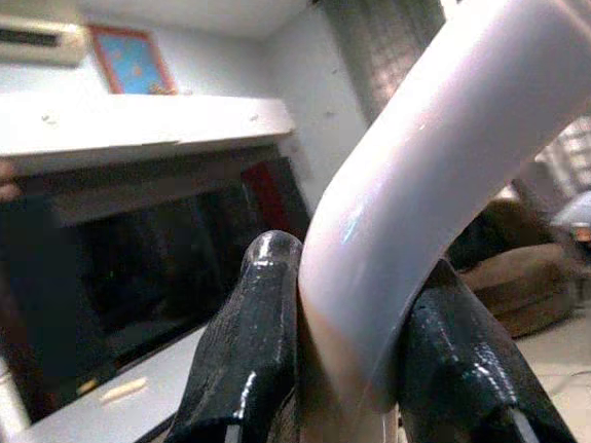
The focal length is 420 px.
the depth at point (384, 135)? A rough figure will do. Reply in plain English.
Maybe 3 in.
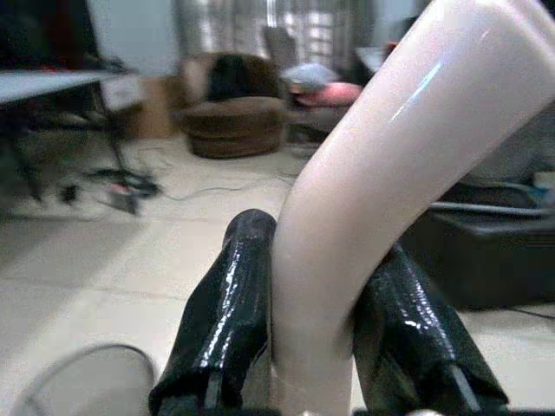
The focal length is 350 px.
the depth at point (309, 228)? A rough figure will do. Reply in plain English.
Maybe 3 in.
